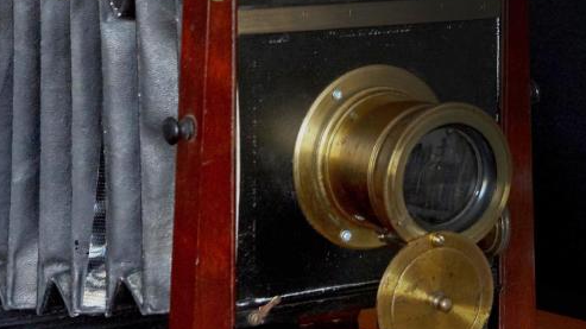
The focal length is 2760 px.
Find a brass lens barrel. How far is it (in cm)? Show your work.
Location: (398, 163)
Edges: (296, 144), (510, 179)
Span in the image = sqrt((510 - 296)**2 + (179 - 144)**2) = 217 px
Actual span ~ 9.1 cm
Distance from the camera = focal length * actual span / span in the image = 2760 * 9.1 / 217 = 115.7 cm
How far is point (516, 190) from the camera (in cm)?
122.3
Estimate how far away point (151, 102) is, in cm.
125.0
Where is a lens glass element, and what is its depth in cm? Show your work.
Location: (449, 178)
Edges: (433, 229), (466, 126)
Span in the image = sqrt((466 - 433)**2 + (229 - 126)**2) = 108 px
Actual span ~ 4.6 cm
Distance from the camera = focal length * actual span / span in the image = 2760 * 4.6 / 108 = 117.6 cm
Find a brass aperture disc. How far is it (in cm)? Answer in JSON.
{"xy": [434, 301], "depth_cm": 118.0}
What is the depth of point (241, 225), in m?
1.153
